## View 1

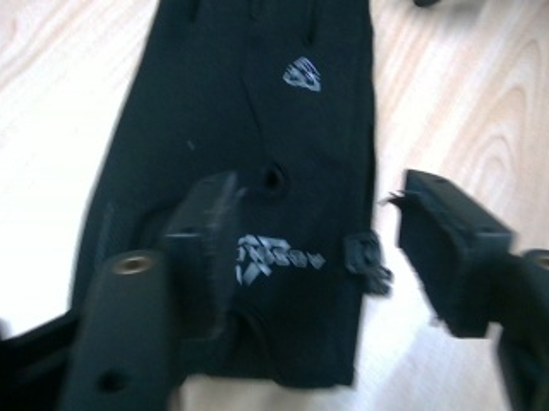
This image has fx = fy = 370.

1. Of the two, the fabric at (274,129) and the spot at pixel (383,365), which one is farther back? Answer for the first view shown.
the fabric at (274,129)
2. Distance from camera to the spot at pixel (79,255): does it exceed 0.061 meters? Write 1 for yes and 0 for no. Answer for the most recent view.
1
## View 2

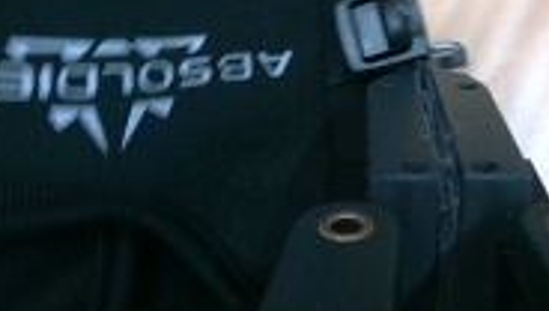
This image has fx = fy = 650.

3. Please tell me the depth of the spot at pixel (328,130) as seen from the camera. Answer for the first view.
0.171 meters
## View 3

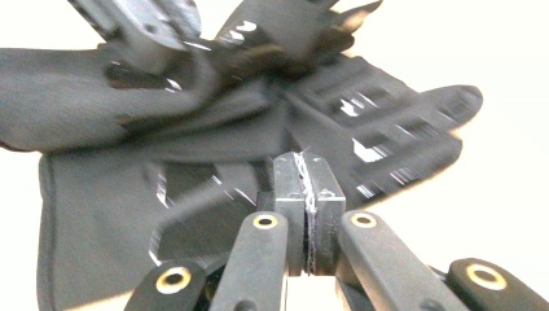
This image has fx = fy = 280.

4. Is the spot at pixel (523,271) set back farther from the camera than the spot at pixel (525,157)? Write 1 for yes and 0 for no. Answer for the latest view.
0
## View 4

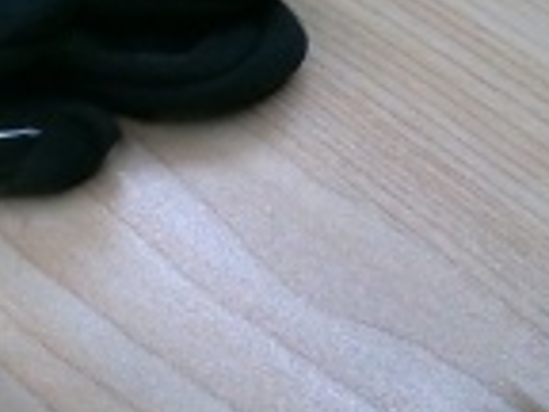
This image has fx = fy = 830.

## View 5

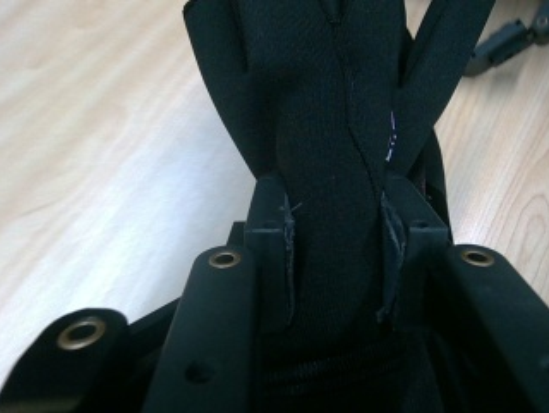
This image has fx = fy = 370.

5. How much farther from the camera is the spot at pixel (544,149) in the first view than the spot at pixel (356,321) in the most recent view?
0.090 meters
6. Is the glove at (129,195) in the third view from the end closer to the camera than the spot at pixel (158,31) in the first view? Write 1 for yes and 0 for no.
1
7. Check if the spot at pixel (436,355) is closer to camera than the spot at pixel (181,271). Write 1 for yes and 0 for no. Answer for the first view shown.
0
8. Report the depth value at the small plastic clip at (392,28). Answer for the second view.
0.103 meters
